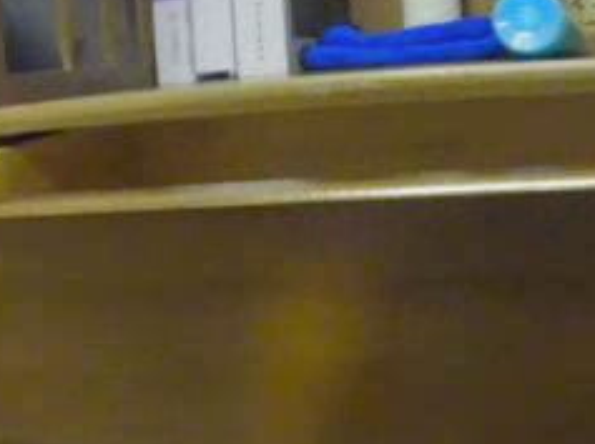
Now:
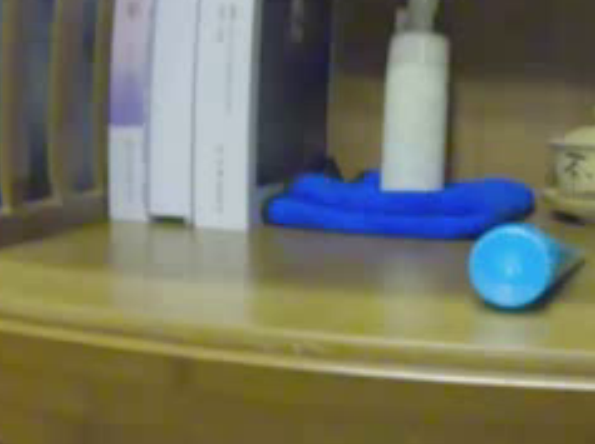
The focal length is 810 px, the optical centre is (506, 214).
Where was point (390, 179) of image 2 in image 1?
[413, 21]
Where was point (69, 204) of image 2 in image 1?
[122, 70]
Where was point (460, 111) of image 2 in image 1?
out of view
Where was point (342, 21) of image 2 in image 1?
out of view
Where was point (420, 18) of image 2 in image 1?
out of view
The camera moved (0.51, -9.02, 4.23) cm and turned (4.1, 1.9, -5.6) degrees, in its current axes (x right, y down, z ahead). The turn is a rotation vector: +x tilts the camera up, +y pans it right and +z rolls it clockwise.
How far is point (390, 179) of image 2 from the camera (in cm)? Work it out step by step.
Same point in image 1: (413, 21)
Lens distortion: too large to triangulate
Depth by eye ≈ 53.7 cm
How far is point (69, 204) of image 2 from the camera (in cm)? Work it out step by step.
Same point in image 1: (122, 70)
Lens distortion: too large to triangulate
Depth by eye ≈ 41.7 cm
